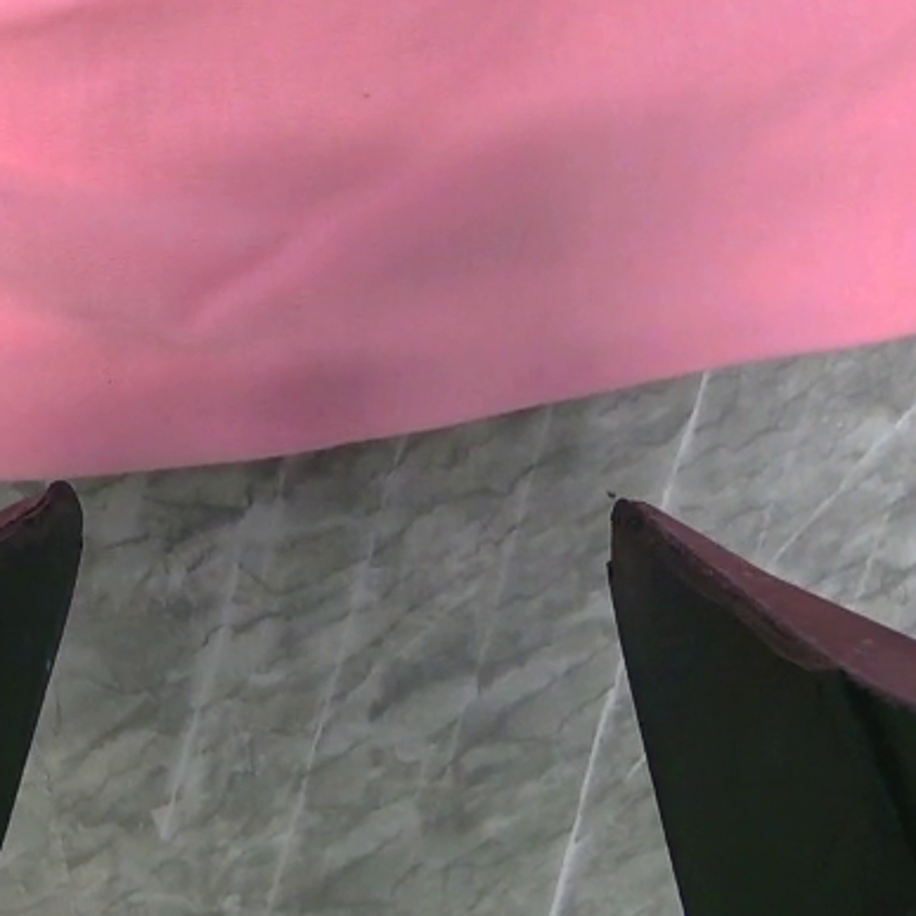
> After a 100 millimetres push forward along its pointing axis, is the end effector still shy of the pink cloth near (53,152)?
No.
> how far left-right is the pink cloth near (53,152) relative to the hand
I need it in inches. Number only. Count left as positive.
2.1
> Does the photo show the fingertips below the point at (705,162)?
Yes.
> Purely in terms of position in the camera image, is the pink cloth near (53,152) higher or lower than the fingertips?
Higher.
